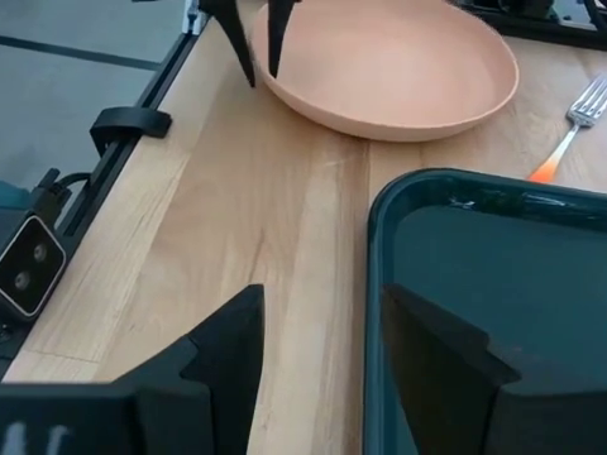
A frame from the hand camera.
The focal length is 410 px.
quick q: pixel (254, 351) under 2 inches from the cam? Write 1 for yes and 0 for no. 0
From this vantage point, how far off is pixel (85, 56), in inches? Around 69 inches.
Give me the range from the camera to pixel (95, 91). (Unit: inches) The camera is 63 inches from pixel (95, 91).
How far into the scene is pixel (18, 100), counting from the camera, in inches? It's roughly 60 inches from the lens.
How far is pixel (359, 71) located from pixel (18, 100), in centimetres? I'd say 166 centimetres.
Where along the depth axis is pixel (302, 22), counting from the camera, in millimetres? Around 410 millimetres.
